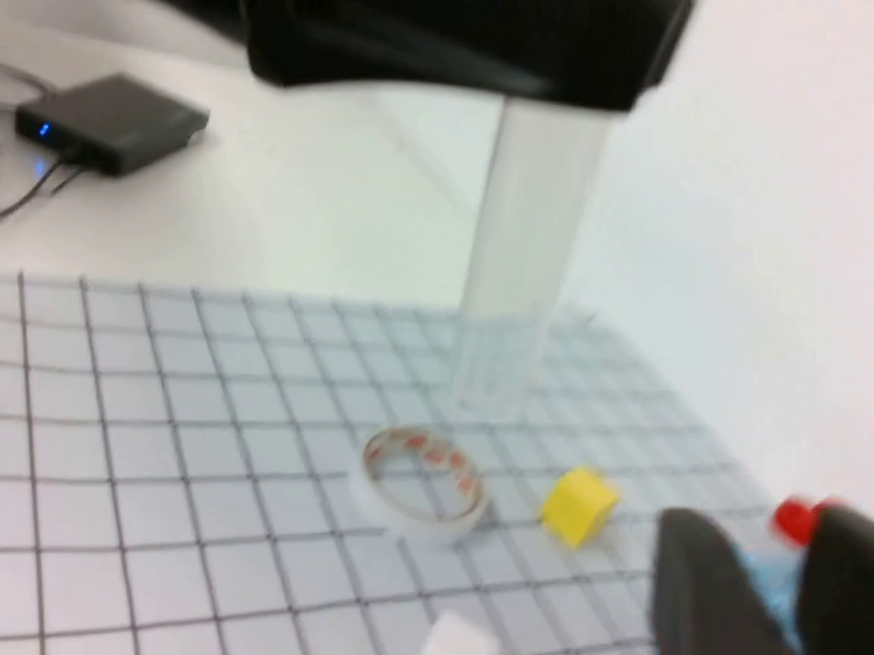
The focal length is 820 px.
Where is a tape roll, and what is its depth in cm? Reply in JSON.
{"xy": [419, 482], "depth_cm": 54.7}
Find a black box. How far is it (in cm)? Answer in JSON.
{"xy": [115, 120], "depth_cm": 77.7}
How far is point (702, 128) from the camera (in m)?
0.758
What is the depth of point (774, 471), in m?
0.696
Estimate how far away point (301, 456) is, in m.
0.528
